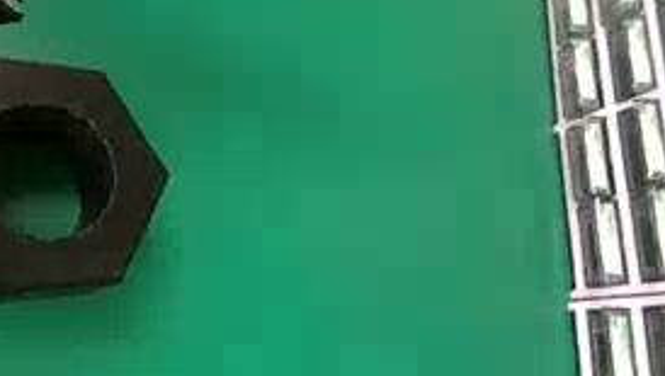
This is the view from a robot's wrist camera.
Camera-to-point (641, 88) range? In centimeters, please. 48 cm
Point (13, 146) nearer to the lens than point (411, 374)? Write 1 for yes and 0 for no. 1
Please report the distance between the lens and point (100, 280). In centimeters, please. 18 cm
